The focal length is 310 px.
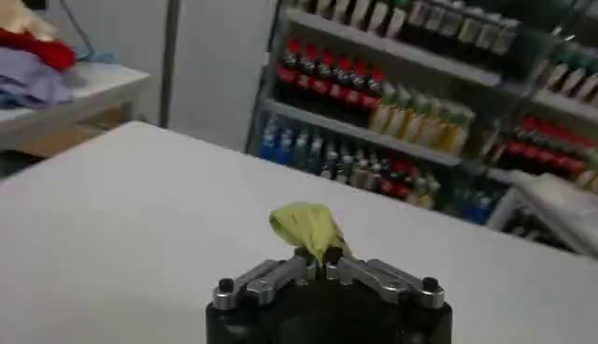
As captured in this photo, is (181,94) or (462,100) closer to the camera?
(462,100)

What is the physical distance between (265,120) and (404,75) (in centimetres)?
73.7

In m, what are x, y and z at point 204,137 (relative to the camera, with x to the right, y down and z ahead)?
(-0.639, -0.255, 2.055)

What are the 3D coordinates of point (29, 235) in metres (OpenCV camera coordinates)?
(-0.299, 0.065, 0.338)

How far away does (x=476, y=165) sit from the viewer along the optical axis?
1.279 m

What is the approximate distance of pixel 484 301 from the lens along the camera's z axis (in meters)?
0.459

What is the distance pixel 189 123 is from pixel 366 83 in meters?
1.243

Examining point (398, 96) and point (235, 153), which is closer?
point (235, 153)

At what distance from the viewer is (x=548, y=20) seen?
108.2 cm

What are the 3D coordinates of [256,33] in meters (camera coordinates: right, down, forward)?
(-0.246, -0.808, 1.740)

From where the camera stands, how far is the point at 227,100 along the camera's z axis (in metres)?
1.927

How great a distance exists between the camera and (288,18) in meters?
1.205

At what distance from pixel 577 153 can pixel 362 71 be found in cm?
105.7

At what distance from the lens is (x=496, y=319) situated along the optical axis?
43.1 cm

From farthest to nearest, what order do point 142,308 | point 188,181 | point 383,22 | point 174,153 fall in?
1. point 383,22
2. point 174,153
3. point 188,181
4. point 142,308

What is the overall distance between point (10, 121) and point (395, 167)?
1.296 metres

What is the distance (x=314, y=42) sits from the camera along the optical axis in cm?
148.6

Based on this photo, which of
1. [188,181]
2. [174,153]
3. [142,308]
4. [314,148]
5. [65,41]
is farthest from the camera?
[65,41]

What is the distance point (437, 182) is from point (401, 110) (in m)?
0.402

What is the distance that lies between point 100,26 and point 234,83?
0.838 metres

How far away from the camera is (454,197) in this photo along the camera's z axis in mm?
1364

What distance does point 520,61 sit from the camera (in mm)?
1162

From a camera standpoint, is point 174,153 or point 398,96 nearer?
point 174,153
